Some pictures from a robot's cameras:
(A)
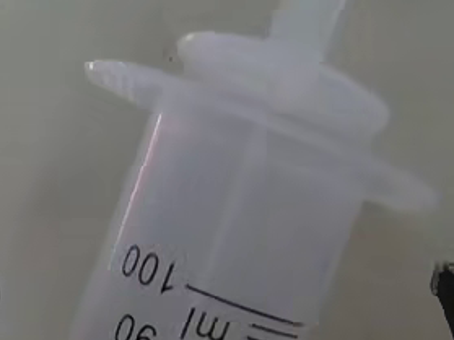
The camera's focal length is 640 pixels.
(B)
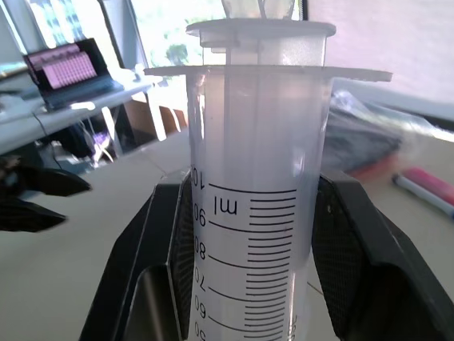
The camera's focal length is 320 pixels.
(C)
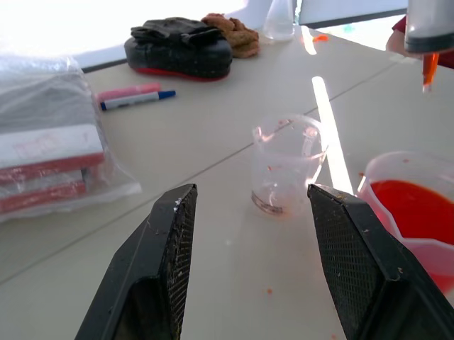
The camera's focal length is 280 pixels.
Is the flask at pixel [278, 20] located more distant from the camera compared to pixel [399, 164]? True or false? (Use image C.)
true
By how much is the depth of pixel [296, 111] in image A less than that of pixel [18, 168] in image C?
6.9 inches
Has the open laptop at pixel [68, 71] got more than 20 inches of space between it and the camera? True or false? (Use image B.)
true
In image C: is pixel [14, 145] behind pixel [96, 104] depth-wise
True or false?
false
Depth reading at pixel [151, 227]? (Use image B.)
2.7 inches
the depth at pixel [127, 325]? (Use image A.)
3.7 inches
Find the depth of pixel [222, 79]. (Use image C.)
23.1 inches
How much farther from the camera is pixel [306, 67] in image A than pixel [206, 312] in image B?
0.8 inches
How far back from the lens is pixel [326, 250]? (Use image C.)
3.5 inches
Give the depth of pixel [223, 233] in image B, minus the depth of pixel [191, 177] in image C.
-10.9 inches
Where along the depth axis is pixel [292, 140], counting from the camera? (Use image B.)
2.9 inches
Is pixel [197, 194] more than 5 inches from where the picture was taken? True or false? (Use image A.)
false
